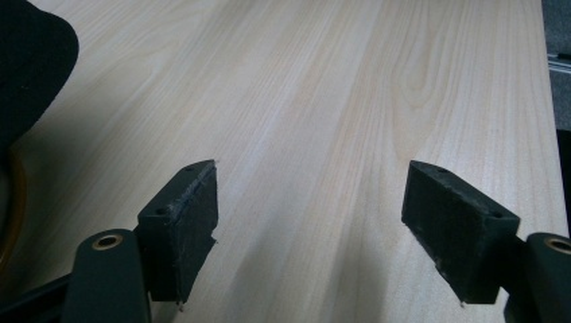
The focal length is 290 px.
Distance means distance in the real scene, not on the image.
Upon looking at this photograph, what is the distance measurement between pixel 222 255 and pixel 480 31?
215mm

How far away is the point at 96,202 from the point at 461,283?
0.503 ft

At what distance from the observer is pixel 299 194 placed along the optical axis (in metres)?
0.139

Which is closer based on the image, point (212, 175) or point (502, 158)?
point (212, 175)

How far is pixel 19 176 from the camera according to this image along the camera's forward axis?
14.8 centimetres

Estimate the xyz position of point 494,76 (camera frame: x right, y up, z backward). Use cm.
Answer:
(12.5, 5.1, -17.3)

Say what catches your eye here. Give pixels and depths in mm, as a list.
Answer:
- hat brim (30, 61): 95 mm

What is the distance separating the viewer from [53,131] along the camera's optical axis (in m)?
0.167

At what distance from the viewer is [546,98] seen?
0.161 meters

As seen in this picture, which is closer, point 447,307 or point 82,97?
point 447,307

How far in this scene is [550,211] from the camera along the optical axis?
128 mm

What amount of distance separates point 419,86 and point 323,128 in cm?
6.5

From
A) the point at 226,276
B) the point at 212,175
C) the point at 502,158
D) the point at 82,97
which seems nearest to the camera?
the point at 212,175

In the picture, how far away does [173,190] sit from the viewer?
7.8 cm

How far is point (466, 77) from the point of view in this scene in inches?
6.83

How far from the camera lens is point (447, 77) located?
0.174 metres

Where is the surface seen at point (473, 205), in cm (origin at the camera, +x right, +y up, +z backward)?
(4.5, -1.0, -6.9)

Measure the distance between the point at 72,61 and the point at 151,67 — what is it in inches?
3.37
